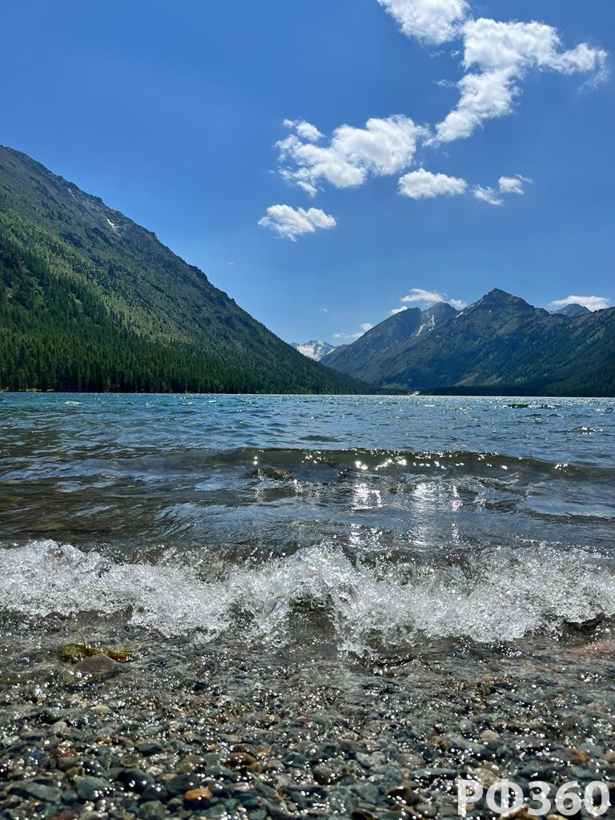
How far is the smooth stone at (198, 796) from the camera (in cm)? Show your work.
Opposite edges: (183, 797), (212, 797)
Physical size: about 21.7 cm
Size in the image = 212 - 183 = 29 px
Focal length: about 430 px
Distance from the camera = focal length * physical size / size in the image = 430 * 21.7 / 29 = 321.8 cm
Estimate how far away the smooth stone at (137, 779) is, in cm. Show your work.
Opposite edges: (116, 780), (153, 780)
Physical size: about 28.6 cm
Size in the image = 153 - 116 = 37 px
Distance from the camera = focal length * physical size / size in the image = 430 * 28.6 / 37 = 332.4 cm
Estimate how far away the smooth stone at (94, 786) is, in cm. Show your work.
Opposite edges: (73, 787), (110, 787)
Physical size: about 27.4 cm
Size in the image = 110 - 73 = 37 px
Distance from the camera = focal length * physical size / size in the image = 430 * 27.4 / 37 = 318.4 cm
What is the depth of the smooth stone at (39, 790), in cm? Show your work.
Opposite edges: (12, 786), (61, 796)
Physical size: about 36.5 cm
Size in the image = sqrt((61 - 12)^2 + (796 - 786)^2) = 50 px
Distance from the camera = focal length * physical size / size in the image = 430 * 36.5 / 50 = 313.9 cm
